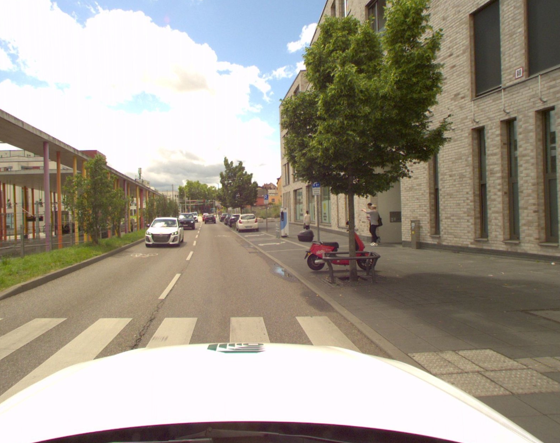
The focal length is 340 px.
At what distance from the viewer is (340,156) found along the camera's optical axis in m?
7.14

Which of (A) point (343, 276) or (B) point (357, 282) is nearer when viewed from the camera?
(B) point (357, 282)

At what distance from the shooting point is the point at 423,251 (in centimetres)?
1225

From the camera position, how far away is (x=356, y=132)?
7.41m

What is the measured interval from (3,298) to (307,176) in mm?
6843

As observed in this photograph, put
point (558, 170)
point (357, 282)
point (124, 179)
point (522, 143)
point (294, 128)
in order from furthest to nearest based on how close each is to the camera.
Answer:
point (124, 179) > point (522, 143) > point (558, 170) > point (294, 128) > point (357, 282)

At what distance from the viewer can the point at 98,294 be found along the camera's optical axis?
6.48 m

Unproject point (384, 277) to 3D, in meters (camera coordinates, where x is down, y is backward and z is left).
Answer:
(1.22, -8.18, -2.24)

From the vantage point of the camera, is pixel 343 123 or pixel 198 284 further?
pixel 198 284

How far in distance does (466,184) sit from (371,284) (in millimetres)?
5920

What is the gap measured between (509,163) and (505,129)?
93 cm

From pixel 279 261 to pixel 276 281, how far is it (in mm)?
3306

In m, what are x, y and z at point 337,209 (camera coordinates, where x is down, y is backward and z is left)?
(-0.70, -21.57, -3.27)

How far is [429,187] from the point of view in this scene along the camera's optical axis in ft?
42.2

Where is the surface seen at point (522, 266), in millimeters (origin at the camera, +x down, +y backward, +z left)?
(1020, -9042, -5562)

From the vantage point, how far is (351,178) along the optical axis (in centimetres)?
824

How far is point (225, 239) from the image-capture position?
69.2ft

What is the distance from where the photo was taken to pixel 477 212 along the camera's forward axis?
36.8 ft

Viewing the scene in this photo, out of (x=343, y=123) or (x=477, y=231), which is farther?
(x=477, y=231)

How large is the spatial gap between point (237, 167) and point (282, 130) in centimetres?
2663

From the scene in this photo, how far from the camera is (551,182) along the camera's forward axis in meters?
9.46

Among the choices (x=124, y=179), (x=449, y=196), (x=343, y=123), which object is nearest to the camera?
(x=343, y=123)

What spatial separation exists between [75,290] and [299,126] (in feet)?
20.1
